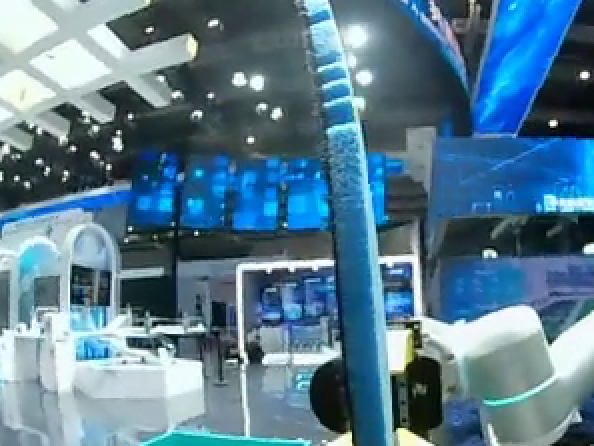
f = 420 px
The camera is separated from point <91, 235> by 6.14 m.
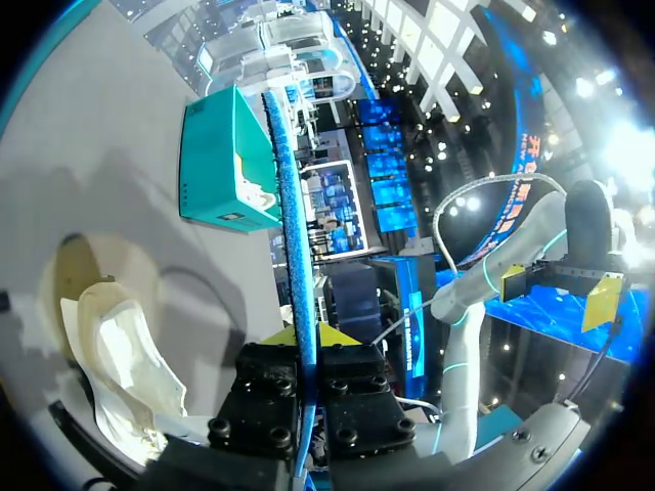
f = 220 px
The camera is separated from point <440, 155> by 5.20 m.
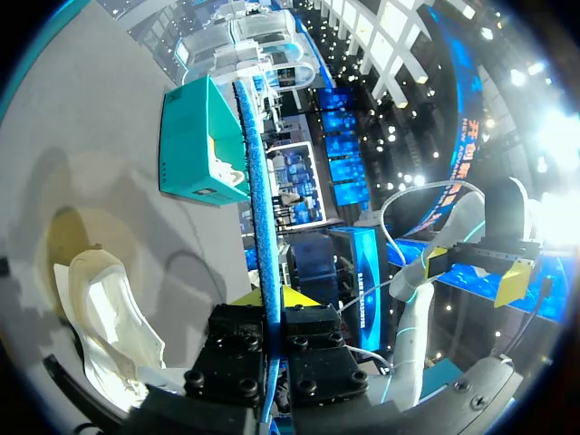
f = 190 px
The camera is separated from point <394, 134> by 4.96 m.
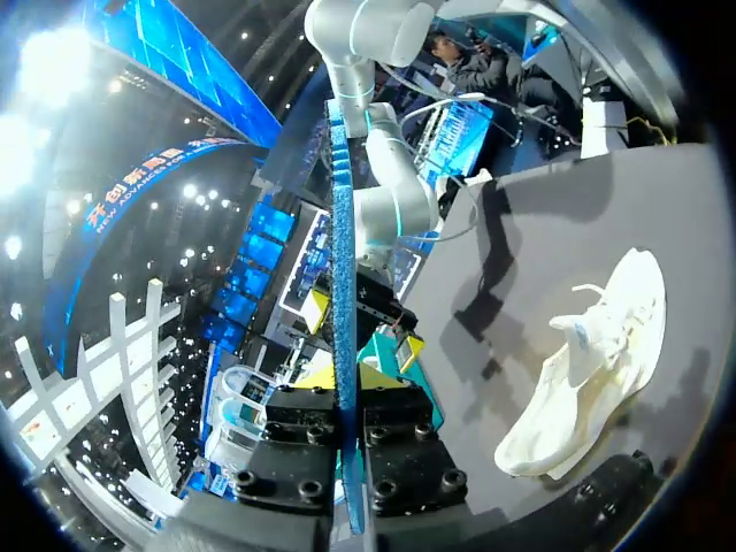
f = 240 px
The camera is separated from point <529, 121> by 1.59 m.
